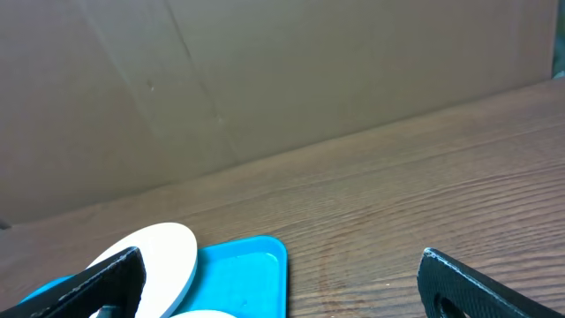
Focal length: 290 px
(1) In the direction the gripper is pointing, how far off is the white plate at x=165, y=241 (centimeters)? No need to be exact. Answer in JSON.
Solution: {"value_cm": 26}
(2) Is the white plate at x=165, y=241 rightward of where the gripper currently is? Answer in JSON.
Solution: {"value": false}
